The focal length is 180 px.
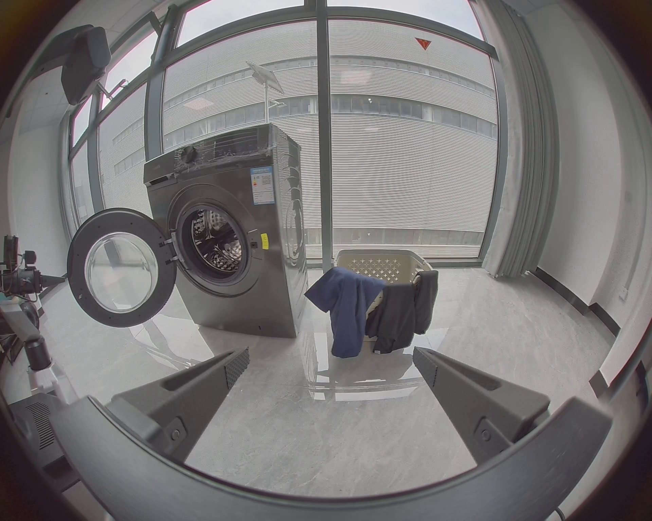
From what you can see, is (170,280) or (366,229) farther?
(366,229)

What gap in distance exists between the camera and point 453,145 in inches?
39.54

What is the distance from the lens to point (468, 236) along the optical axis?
51.52 inches

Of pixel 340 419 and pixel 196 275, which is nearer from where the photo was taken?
pixel 340 419

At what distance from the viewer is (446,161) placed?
3.497 feet

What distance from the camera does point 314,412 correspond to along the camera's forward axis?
0.47 meters

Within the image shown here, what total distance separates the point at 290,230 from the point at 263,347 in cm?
53.0

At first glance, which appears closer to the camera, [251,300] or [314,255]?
[251,300]

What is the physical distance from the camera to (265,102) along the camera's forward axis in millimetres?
915

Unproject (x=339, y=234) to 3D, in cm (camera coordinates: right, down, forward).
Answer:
(10.3, -19.6, 135.7)

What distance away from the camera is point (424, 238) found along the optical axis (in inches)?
52.80

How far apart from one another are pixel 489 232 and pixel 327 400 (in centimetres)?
178.3

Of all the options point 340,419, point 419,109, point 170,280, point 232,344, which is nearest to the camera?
point 340,419

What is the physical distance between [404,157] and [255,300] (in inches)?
50.82

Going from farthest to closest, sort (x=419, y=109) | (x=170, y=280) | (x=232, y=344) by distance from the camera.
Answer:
1. (x=419, y=109)
2. (x=232, y=344)
3. (x=170, y=280)

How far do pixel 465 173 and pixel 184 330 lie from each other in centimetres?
217.7

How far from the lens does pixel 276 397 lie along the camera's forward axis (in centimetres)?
51.4

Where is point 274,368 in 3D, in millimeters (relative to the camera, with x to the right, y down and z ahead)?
(-205, 434, 623)

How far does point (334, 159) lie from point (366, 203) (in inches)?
15.37

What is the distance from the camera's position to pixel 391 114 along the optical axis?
37.63 inches

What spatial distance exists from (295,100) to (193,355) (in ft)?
5.20

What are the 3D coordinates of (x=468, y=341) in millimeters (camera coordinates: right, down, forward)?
(684, 391, 662)

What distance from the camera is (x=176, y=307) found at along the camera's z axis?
924 mm
